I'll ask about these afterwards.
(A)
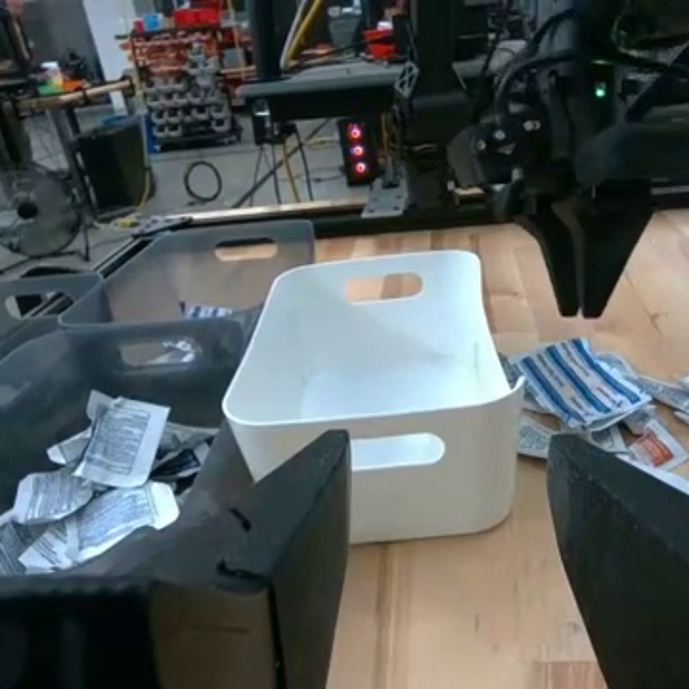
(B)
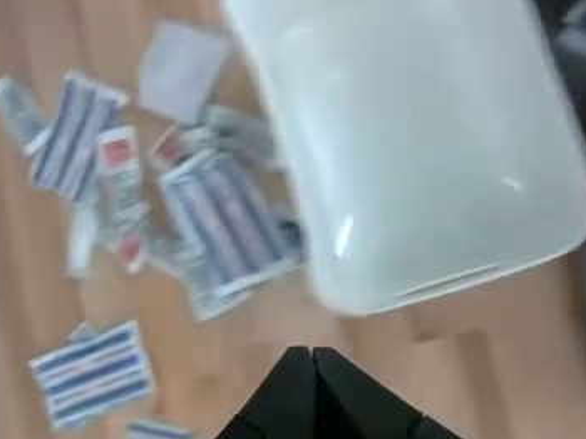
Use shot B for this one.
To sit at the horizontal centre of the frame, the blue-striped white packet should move right.
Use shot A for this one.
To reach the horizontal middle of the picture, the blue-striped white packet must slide left.
